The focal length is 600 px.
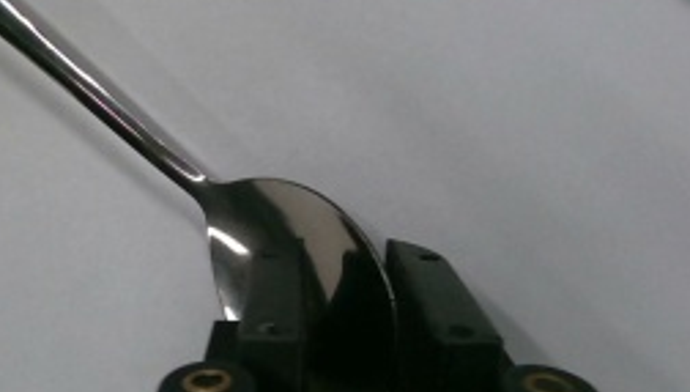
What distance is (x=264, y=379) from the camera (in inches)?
2.76

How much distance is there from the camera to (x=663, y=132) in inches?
5.21

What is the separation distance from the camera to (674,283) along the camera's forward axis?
4.72 inches

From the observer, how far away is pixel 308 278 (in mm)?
97

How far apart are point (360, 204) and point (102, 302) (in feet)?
0.18

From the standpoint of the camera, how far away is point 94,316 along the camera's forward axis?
113mm

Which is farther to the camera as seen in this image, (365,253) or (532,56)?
(532,56)

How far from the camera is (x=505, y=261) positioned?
0.396 feet

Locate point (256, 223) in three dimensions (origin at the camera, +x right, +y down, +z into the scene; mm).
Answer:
(-15, 5, 101)

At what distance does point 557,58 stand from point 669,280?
0.173 ft

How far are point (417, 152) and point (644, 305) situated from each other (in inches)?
2.08

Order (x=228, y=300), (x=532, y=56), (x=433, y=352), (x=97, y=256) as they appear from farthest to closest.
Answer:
(x=532, y=56) → (x=97, y=256) → (x=228, y=300) → (x=433, y=352)

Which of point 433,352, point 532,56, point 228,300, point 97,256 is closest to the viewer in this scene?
point 433,352

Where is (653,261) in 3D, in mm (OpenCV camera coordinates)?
(60, 13, 121)

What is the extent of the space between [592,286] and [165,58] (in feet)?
0.34

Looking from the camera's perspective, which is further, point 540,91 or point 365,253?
point 540,91

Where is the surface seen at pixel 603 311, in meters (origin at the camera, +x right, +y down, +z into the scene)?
(0.049, 0.022, 0.117)

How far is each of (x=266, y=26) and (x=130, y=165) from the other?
46 mm

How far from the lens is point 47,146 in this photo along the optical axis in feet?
0.42

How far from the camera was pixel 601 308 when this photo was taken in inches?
4.63

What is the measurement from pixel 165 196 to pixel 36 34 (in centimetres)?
5.6

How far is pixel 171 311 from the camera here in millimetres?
114
